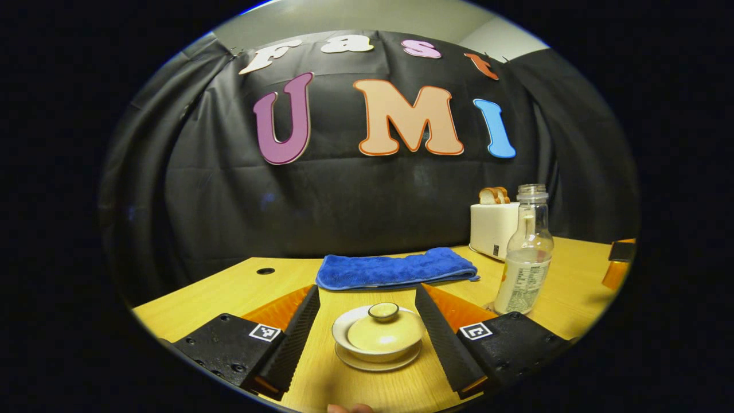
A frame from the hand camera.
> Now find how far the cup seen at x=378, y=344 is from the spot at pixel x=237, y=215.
approximately 618 millimetres
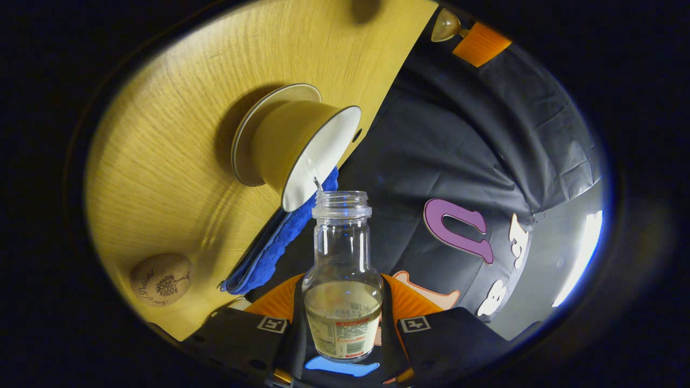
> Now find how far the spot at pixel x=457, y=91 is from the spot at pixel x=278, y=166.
approximately 797 millimetres
